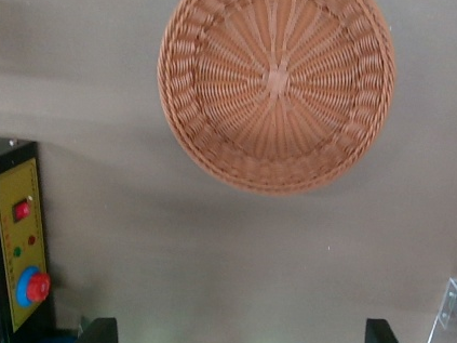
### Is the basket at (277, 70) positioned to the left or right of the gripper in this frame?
Right

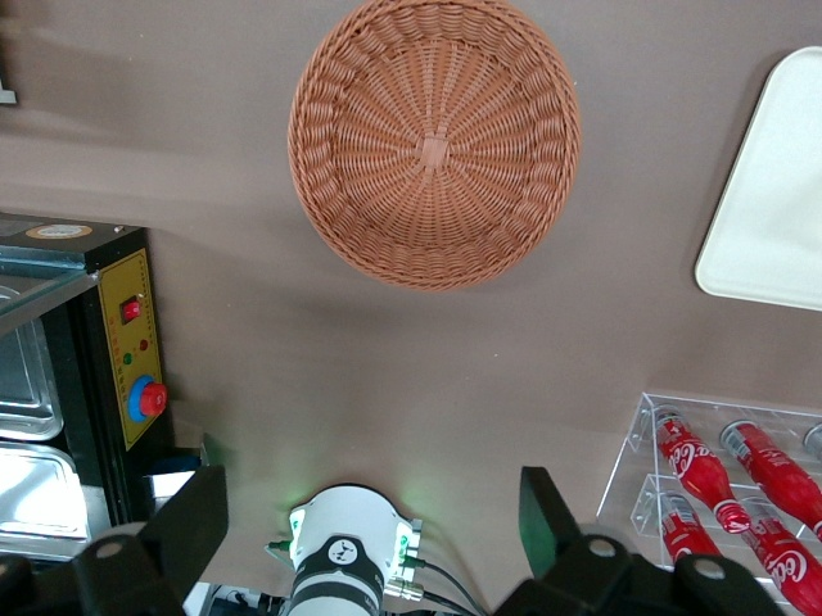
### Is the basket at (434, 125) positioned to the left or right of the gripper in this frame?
Right

